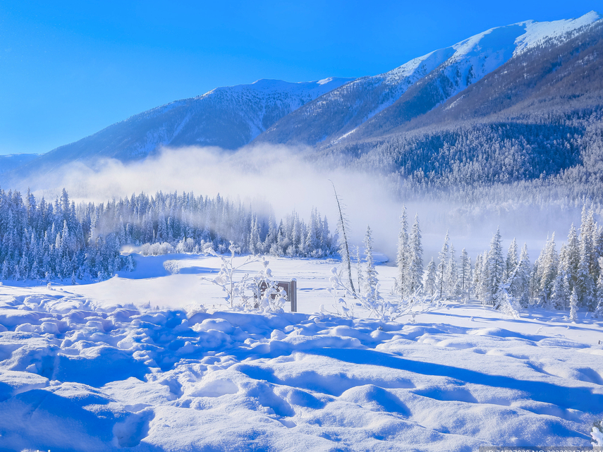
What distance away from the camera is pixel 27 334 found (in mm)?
5348

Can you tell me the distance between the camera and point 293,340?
6.25 metres

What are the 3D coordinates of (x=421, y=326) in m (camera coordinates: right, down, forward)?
(2.87, 2.44, 7.98)

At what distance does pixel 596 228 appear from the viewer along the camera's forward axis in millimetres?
34725

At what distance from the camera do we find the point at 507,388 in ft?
14.2

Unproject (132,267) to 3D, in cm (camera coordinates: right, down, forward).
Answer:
(-3522, 874, 6567)

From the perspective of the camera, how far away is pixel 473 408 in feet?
12.6

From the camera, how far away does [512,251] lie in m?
39.0

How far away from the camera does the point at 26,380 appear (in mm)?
3706

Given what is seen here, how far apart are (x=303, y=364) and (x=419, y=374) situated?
5.54ft

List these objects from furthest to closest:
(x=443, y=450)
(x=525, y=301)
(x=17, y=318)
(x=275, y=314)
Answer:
(x=525, y=301)
(x=275, y=314)
(x=17, y=318)
(x=443, y=450)

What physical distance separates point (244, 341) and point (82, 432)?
11.8ft

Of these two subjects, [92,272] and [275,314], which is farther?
[92,272]

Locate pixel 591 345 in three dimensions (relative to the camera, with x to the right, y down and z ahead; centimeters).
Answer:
(583, 242, 688)

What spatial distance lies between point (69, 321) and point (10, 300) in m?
3.21

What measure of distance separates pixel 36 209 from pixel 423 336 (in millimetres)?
82772

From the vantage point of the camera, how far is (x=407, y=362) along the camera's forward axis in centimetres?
526

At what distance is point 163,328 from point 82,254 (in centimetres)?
6503

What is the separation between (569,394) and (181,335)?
6.32 metres

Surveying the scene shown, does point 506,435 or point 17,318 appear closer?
point 506,435

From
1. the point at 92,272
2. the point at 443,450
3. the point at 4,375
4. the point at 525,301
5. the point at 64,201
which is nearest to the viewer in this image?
the point at 443,450

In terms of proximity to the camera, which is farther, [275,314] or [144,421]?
[275,314]

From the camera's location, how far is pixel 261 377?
4.64 meters
